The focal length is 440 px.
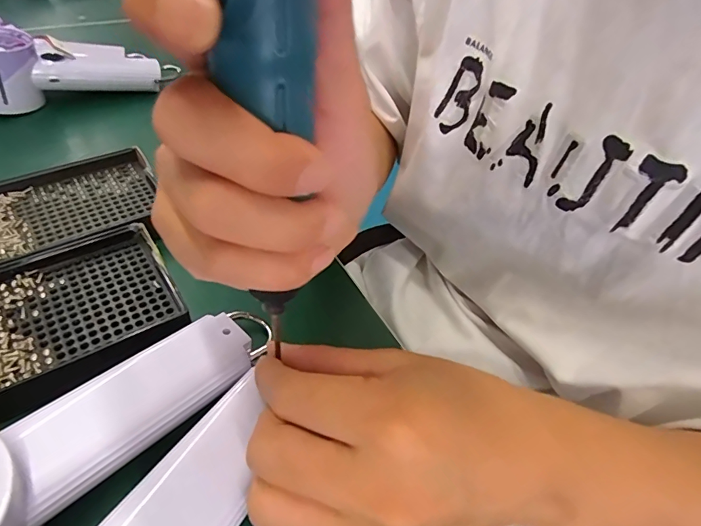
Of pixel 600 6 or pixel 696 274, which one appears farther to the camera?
pixel 696 274

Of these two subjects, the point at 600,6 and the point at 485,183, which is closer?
the point at 600,6

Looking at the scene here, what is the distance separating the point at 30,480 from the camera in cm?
15.7

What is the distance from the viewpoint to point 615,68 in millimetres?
196

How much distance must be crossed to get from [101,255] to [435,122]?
0.234 m

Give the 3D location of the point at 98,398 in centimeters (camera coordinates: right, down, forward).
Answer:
(-11.5, 6.1, 18.7)

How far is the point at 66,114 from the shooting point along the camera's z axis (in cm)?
42.2

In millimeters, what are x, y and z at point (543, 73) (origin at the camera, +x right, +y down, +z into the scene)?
(92, -91, 220)

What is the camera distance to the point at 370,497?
0.478ft

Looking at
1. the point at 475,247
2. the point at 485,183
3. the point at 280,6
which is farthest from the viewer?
the point at 475,247

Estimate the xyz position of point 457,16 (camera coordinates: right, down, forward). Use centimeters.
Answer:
(5.8, -13.6, 24.8)

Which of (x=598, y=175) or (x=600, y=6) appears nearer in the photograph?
(x=600, y=6)

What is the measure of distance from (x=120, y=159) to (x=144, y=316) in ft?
0.556

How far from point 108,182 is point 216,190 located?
0.841 ft

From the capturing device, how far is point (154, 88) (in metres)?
0.452

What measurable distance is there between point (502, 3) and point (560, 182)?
0.094m

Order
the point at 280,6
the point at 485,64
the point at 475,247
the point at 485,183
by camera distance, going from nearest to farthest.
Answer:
the point at 280,6, the point at 485,64, the point at 485,183, the point at 475,247

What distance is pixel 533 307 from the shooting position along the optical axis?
0.311m

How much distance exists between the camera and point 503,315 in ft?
1.056

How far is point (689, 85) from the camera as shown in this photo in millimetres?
184

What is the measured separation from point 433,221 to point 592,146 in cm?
11.9

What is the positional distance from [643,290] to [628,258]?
2.5 centimetres

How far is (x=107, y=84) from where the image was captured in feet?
1.417
